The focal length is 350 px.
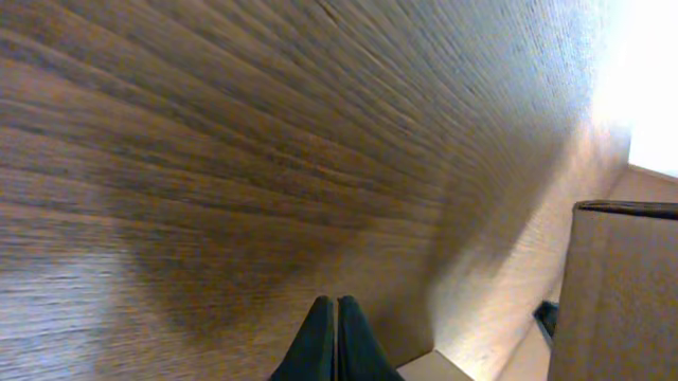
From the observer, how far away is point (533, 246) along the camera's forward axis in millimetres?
374

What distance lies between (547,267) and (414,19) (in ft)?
1.746

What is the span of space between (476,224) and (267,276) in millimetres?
154

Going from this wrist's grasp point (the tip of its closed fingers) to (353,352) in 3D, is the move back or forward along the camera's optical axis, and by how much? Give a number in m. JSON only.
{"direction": "back", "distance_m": 0.032}

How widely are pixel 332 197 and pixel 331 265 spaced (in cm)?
2.9

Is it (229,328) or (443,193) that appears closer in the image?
(229,328)

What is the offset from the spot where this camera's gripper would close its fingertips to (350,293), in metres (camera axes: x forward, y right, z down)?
(0.048, 0.005, 0.009)

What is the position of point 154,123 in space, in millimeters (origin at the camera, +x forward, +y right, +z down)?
(65, -36, -13)

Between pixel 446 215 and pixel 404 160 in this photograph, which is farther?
pixel 446 215

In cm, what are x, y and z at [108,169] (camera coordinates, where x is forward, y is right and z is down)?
(6.3, -4.3, -0.4)

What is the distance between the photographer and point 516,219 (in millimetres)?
280

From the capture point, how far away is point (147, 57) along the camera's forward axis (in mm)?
60

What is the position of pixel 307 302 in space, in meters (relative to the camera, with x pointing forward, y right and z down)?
(0.125, -0.012, 0.040)

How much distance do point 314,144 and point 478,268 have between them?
0.211m

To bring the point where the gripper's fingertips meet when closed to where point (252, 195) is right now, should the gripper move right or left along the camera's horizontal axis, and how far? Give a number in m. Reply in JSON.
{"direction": "left", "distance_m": 0.021}

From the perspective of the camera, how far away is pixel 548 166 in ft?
0.913

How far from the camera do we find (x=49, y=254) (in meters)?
0.062

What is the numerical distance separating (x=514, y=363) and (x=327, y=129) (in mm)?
901

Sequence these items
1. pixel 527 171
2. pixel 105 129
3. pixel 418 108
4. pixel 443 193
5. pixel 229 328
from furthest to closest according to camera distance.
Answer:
pixel 527 171, pixel 443 193, pixel 418 108, pixel 229 328, pixel 105 129

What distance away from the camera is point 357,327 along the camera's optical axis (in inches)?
2.88

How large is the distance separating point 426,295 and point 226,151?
0.167 metres

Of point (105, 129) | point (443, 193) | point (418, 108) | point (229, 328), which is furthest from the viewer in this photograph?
point (443, 193)

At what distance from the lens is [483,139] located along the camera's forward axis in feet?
0.561

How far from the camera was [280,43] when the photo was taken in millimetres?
76

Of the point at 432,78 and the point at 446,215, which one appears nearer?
the point at 432,78

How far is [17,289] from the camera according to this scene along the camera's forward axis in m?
0.061

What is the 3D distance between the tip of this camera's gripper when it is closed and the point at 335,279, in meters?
0.036
